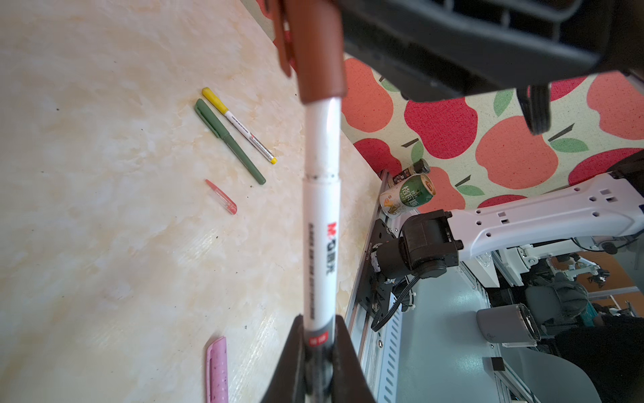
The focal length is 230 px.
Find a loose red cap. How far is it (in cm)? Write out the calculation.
Location: (223, 197)
Edge pixels: (204, 181), (236, 213)
Apparent size = sqrt((236 - 204)^2 + (213 - 181)^2) = 45 px
Real size ≈ 5.3 cm
Distance from the camera = focal length * real size / apparent size = 230 * 5.3 / 45 = 27.1 cm
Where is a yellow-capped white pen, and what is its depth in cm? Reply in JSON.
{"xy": [240, 125], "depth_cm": 34.8}
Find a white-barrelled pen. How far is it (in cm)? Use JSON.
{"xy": [320, 210], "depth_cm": 5.6}
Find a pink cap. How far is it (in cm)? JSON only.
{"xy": [216, 369], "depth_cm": 20.4}
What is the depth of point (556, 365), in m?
1.028
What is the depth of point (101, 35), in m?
0.270
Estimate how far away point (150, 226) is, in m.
0.223
